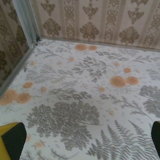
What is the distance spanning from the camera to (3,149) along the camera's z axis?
7.4cm

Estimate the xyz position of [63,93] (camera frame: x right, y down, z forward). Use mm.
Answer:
(-42, 33, 326)

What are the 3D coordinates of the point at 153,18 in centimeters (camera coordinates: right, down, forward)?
(22.5, -18.9, 38.7)

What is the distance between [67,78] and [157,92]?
0.235m

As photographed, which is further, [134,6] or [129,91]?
[134,6]

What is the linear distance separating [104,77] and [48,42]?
24.8 centimetres

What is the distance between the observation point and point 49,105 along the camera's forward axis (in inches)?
11.97

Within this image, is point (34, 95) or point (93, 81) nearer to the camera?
point (34, 95)

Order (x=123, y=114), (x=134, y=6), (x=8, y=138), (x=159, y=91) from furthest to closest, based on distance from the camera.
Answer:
(x=134, y=6), (x=159, y=91), (x=123, y=114), (x=8, y=138)

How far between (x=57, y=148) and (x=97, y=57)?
10.89 inches

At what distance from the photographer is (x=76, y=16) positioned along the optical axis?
0.434 m

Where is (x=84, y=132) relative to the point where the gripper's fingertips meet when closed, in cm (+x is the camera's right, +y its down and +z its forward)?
(0.4, 7.1, 16.9)

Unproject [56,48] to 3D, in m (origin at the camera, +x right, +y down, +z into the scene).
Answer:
(-0.081, -0.107, 0.444)

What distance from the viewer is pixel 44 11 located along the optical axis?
1.455 feet

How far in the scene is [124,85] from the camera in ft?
1.103

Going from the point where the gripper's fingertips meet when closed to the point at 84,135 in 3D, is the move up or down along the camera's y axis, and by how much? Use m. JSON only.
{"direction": "down", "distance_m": 0.077}

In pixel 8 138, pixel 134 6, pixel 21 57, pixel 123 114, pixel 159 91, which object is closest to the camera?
pixel 8 138

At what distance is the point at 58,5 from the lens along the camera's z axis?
0.419 metres

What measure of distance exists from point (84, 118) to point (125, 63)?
8.50 inches

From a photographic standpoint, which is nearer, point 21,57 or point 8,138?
point 8,138

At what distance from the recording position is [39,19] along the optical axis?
1.542ft

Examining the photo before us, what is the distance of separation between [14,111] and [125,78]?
28.7cm

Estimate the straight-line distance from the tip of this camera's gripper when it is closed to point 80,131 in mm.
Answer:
184

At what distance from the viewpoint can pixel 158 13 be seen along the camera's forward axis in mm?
373

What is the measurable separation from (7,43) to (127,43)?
402 mm

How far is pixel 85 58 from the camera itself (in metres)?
0.410

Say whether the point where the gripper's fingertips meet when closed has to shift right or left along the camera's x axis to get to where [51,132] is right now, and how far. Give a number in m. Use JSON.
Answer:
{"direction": "left", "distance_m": 0.063}
